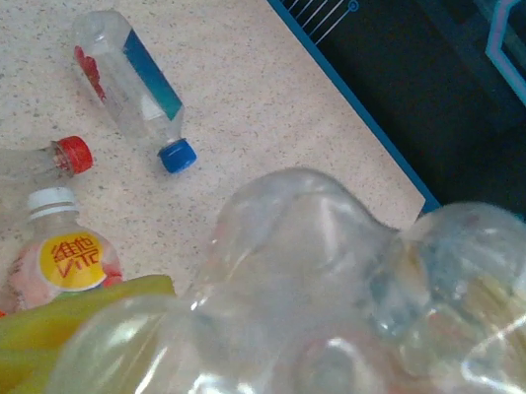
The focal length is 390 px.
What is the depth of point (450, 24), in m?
0.532
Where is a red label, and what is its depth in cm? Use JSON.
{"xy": [88, 64], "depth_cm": 34.7}
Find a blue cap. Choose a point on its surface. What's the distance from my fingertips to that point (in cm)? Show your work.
Where the fingertips would meet: at (314, 297), depth: about 9.3 cm
Blue cap: at (178, 155), depth: about 35.7 cm
Forward = object depth - fingertip depth = 35.7 - 9.3 = 26.4 cm
Right of the fingertips: about -12.3 cm
Down from the fingertips: about -3.6 cm
Straight-line distance = sqrt(forward^2 + right^2 + down^2) = sqrt(26.4^2 + (-12.3)^2 + (-3.6)^2) = 29.3 cm
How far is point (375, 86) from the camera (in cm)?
63.6
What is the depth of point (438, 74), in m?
0.573
